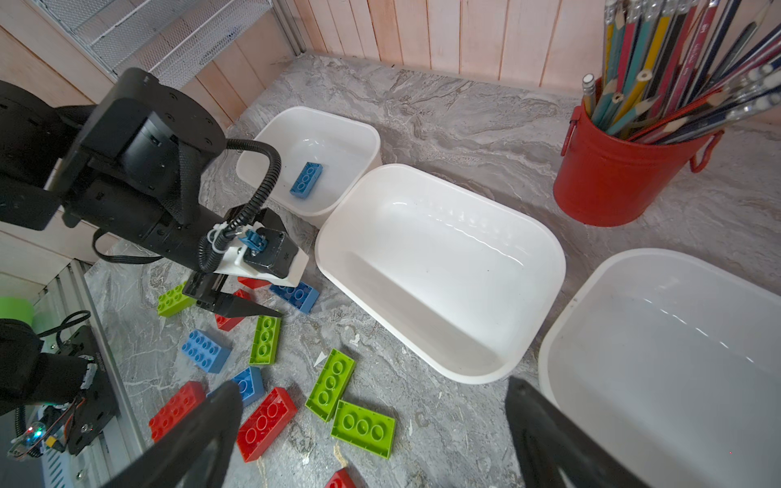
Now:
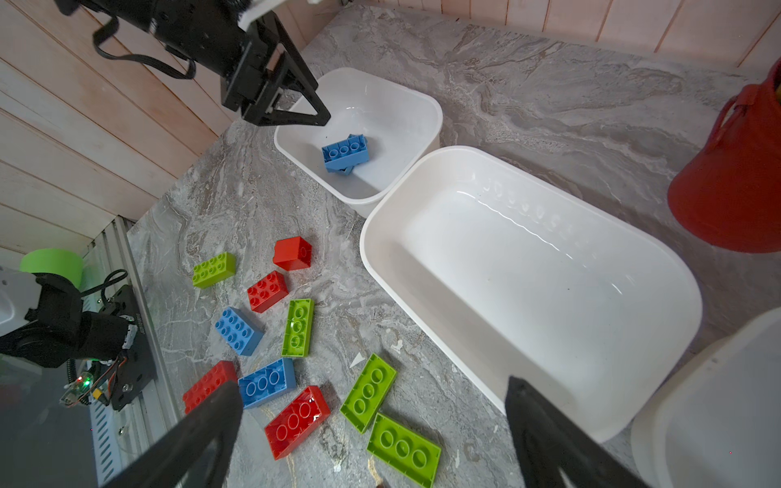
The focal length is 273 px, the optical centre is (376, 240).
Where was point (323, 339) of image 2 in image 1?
[289, 345]
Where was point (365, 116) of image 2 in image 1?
[318, 146]
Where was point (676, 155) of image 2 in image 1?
[556, 161]
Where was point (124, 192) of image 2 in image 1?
[82, 235]
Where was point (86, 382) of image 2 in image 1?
[37, 432]
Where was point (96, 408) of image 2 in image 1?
[49, 458]
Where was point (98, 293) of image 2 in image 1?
[52, 336]
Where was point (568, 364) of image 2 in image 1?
[492, 330]
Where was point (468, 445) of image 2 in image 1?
[418, 414]
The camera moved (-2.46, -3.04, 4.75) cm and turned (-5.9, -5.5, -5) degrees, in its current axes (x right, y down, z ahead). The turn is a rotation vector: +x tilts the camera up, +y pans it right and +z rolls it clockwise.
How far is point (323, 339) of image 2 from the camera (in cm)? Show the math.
In image 1: (289, 345)
Lens distortion: small
Corrected for the turn = (289, 345) rotated by (5.9, 5.5, 5) degrees = (312, 305)
Shift in y = 305 - 339 = -34 px
Pixels from centre = 305 - 240 = 65 px
Depth = (focal length * move down - pixels from centre * move ahead) / shift = (273 * (-3.04) - 65 * 4.75) / (-34) = (-829.92 - 308.75) / (-34) = -1138.67 / (-34) = 33.5 cm
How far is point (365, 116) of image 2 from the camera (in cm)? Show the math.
In image 1: (318, 146)
Lens distortion: small
Corrected for the turn = (318, 146) rotated by (5.9, 5.5, 5) degrees = (353, 111)
Shift in x = 353 - 365 = -12 px
Pixels from centre = 353 - 376 = -23 px
Depth = (focal length * move right - pixels from centre * move ahead) / shift = (273 * (-2.46) - (-23) * 4.75) / (-12) = (-671.58 - (-109.25)) / (-12) = -562.33 / (-12) = 46.9 cm
